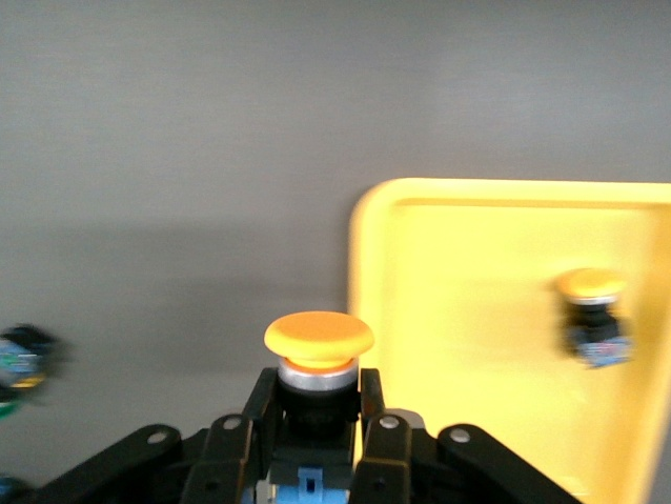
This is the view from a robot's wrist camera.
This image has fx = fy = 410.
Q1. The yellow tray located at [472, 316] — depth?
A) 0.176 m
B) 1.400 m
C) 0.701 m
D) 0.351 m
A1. D

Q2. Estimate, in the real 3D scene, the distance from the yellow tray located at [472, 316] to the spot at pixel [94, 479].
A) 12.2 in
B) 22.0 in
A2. A

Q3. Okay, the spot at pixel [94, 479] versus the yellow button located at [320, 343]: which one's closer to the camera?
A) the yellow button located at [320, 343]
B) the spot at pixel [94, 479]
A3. B

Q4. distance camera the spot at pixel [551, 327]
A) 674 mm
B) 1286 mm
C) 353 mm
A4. C

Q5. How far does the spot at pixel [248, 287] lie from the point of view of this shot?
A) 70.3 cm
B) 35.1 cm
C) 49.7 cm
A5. B

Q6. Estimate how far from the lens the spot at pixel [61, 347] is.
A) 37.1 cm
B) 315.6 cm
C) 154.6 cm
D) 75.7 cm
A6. A

